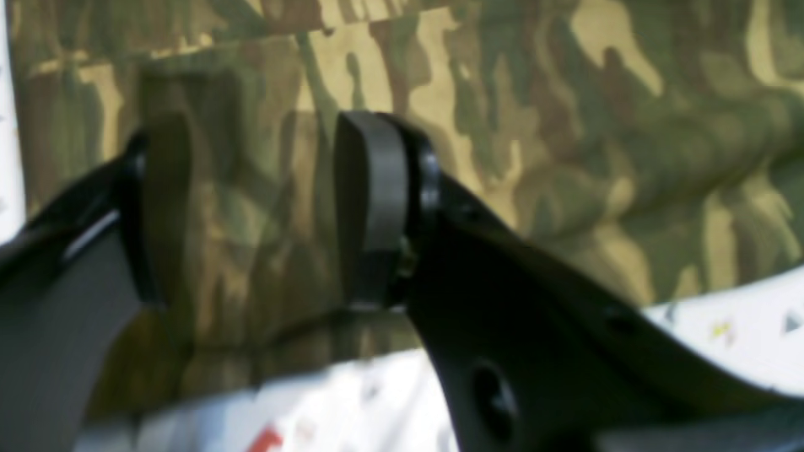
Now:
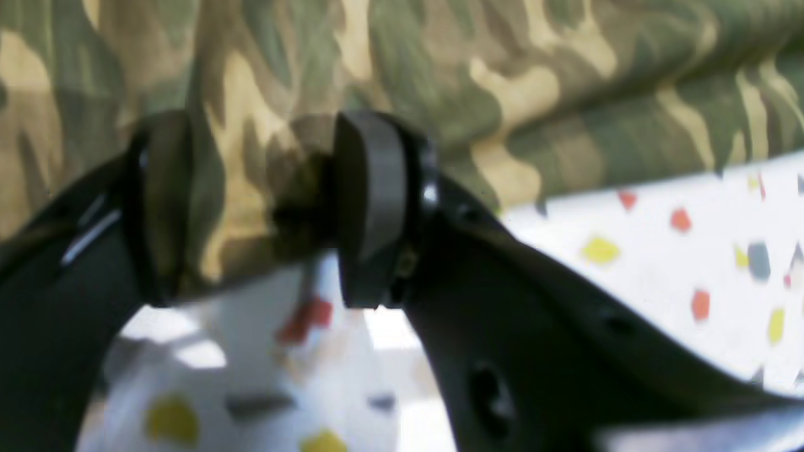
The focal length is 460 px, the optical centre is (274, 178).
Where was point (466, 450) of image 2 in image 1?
on the gripper
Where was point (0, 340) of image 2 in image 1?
on the gripper
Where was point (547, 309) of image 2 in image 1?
on the gripper
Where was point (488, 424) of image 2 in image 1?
on the gripper
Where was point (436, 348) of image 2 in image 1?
on the gripper
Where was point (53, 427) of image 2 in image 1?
on the gripper
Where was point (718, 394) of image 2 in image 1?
on the gripper
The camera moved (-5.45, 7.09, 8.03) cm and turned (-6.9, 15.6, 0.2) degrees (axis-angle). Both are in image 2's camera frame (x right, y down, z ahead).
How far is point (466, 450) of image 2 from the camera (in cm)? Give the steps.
Same point in image 1: it moves with the camera, so can't triangulate
Depth: about 7.7 cm
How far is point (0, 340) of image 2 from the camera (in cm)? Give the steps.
Same point in image 1: it moves with the camera, so can't triangulate
Depth: about 6.1 cm
